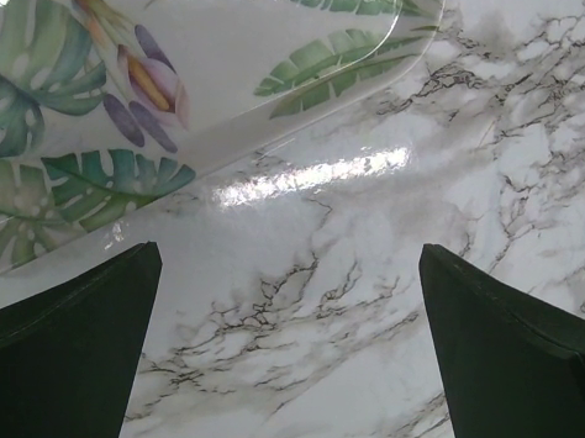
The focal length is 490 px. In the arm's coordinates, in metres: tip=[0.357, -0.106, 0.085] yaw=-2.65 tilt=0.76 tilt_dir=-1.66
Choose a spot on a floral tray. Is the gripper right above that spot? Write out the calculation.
Floral tray: pixel (112, 43)
Where the gripper would land: (221, 202)
Offset right in the picture ≈ -0.038 m
Offset up in the picture ≈ 0.065 m
Picture right, in the arm's axes = (cos(yaw), sin(yaw)) = (cos(-2.65), sin(-2.65)) = (-0.882, -0.472)
Picture up, in the arm's axes = (-sin(yaw), cos(yaw)) = (0.472, -0.882)
Move = offset right × picture right + offset up × picture up = -0.038 × (-0.882, -0.472) + 0.065 × (0.472, -0.882) = (0.064, -0.039) m
New position = tip + move = (0.357, -0.106) + (0.064, -0.039) = (0.421, -0.145) m
Distance to move = √(0.064² + (-0.039)²) = 0.075 m
Lined up (within 0.02 m)? 0.075 ≥ 0.02, so no
